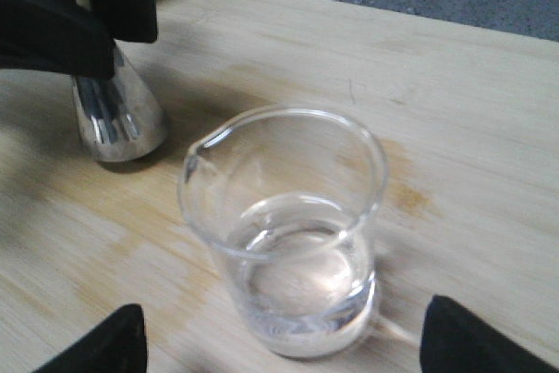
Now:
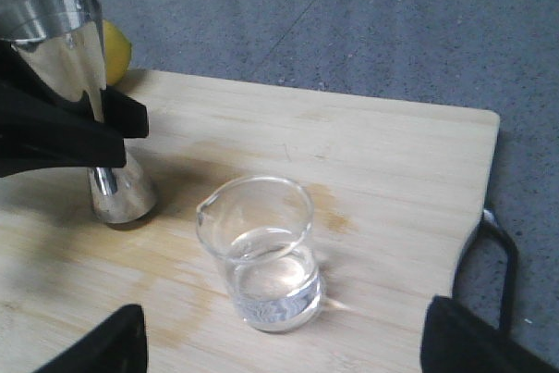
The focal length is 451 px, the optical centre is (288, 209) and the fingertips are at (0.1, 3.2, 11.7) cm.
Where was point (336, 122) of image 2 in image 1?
[428, 57]
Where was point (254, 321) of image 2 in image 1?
[263, 336]
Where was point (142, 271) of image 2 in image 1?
[127, 229]
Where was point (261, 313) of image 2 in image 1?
[274, 330]
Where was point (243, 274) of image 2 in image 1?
[254, 270]
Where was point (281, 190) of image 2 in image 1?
[334, 137]
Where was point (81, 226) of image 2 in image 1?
[67, 156]
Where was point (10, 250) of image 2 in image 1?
out of view
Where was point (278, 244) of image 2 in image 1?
[318, 222]
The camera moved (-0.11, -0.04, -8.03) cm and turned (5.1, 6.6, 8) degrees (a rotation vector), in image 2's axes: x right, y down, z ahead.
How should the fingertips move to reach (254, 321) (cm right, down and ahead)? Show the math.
In image 1: (263, 336)
Lens distortion: small
With the camera's turn undone = (263, 336) rotated by (-5.1, -6.6, -8) degrees = (231, 388)
Parallax in y = 388 - 321 = 67 px
Pixels from centre = 388 - 209 = 179 px
Depth = (focal length · move down - pixels from centre · move ahead) / parallax = (451 · (-0.04) - 179 · (-8.03)) / 67 = (-18.04 - (-1437.37)) / 67 = 1419.33 / 67 = 21.2 cm
Right of the camera = (x - centre x) · depth / focal length = (254 - 288) · 21.2 / 451 = -1.6 cm
Down from the camera = (y - centre y) · depth / focal length = (321 - 209) · 21.2 / 451 = 5.3 cm
Offset = (right, down, depth) - fingertips = (-1.6, 5.3, 21.2) - (0.1, 3.2, 11.7) = (-1.7, 2.1, 9.5) cm
Would the fingertips close on that exact spot? no
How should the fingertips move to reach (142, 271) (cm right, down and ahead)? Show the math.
In image 1: (127, 229)
Lens distortion: small
With the camera's turn undone = (127, 229) rotated by (-5.1, -6.6, -8) degrees = (71, 299)
Parallax in x = 71 - 142 = -71 px
Pixels from centre = 71 - 288 = -217 px
Depth = (focal length · move right - pixels from centre · move ahead) / parallax = (451 · (-0.11) - (-217) · (-8.03)) / (-71) = (-49.61 - 1742.51) / (-71) = -1792.12 / (-71) = 25.2 cm
Right of the camera = (x - centre x) · depth / focal length = (142 - 288) · 25.2 / 451 = -8.2 cm
Down from the camera = (y - centre y) · depth / focal length = (271 - 209) · 25.2 / 451 = 3.5 cm
Offset = (right, down, depth) - fingertips = (-8.2, 3.5, 25.2) - (0.1, 3.2, 11.7) = (-8.3, 0.3, 13.5) cm
Would the fingertips close on that exact spot? no
